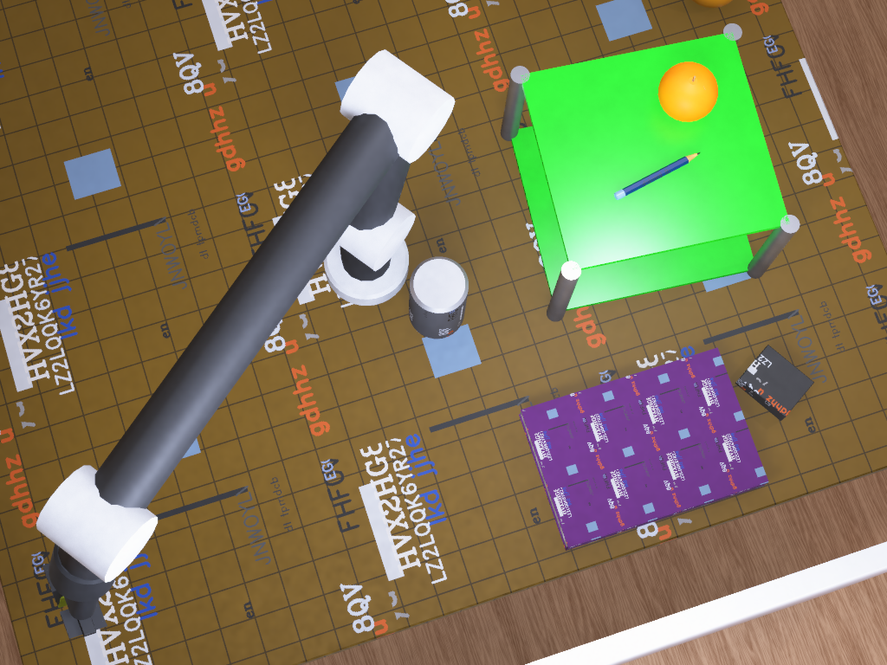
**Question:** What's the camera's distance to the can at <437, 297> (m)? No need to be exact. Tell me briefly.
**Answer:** It's about 1.8 m away.

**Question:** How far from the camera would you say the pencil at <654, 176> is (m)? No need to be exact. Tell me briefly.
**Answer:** 1.7 m from the camera.

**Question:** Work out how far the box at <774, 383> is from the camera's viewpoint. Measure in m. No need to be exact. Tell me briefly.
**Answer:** 1.9 m from the camera.

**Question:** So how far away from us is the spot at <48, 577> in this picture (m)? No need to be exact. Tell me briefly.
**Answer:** Roughly 1.7 m from the viewpoint.

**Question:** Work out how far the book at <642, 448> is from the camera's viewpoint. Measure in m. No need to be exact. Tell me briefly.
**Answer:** The book at <642, 448> sits about 1.8 m away.

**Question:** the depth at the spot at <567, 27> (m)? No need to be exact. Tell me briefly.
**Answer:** Depth: 2.0 m.

